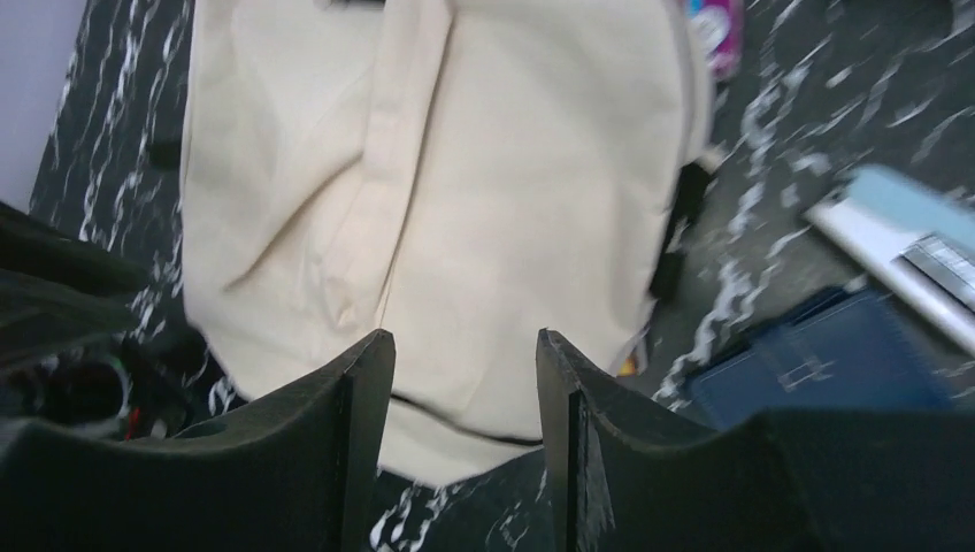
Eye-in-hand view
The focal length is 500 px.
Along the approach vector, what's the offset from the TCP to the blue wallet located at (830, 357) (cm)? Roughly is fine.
5cm forward.
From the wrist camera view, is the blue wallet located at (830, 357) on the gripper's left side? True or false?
False.
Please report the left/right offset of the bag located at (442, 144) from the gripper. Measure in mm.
Around 18mm left.
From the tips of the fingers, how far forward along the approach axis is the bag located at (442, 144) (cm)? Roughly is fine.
The bag located at (442, 144): 18cm.
